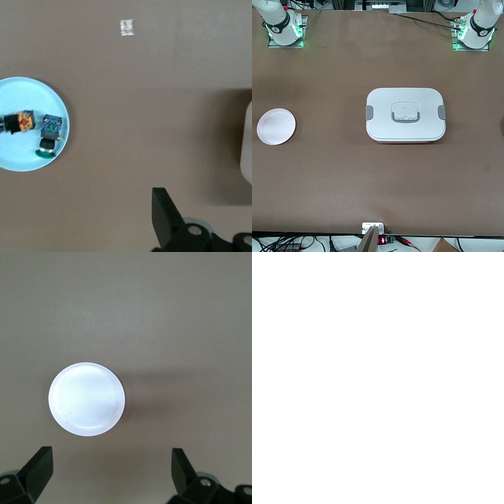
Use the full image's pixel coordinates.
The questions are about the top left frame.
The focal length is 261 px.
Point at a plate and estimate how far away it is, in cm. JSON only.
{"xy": [11, 98], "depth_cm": 50.1}
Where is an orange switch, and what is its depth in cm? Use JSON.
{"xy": [18, 123], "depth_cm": 48.0}
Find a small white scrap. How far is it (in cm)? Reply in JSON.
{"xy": [126, 27], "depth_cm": 48.8}
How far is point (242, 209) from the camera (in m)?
0.561
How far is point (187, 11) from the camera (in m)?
0.487
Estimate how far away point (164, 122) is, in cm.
52.2
